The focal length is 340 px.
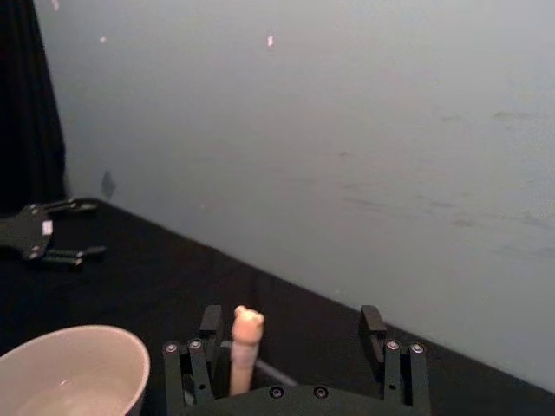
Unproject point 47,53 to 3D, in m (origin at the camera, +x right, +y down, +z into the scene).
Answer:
(-0.569, -0.387, 0.842)

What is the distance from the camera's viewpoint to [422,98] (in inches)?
15.04

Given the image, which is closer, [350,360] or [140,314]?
[350,360]

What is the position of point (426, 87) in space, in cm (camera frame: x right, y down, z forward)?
(16.8, -13.5, 37.8)

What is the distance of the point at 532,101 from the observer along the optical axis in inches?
12.87

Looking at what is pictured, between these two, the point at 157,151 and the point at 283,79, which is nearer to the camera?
the point at 283,79

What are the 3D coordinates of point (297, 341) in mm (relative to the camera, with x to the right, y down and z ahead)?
(28, 166, 424)

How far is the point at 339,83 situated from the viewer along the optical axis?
1.426 feet

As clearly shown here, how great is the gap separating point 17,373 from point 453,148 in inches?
18.70

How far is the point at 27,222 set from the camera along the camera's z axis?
0.379 meters

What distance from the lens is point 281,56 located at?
47.3cm

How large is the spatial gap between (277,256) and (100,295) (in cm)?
27.3

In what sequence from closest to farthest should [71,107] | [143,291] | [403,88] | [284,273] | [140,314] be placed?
[403,88], [140,314], [143,291], [284,273], [71,107]

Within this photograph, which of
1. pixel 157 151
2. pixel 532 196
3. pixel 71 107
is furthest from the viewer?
pixel 71 107

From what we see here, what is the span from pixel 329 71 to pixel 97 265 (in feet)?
1.552

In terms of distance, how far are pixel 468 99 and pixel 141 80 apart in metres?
0.567

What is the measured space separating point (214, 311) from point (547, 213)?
0.358 meters

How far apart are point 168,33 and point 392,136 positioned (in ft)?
1.405

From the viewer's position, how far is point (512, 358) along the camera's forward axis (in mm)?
395

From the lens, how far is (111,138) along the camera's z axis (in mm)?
771

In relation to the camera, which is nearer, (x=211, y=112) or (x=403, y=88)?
(x=403, y=88)

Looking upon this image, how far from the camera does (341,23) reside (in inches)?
16.30

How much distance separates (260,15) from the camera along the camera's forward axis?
0.475 metres
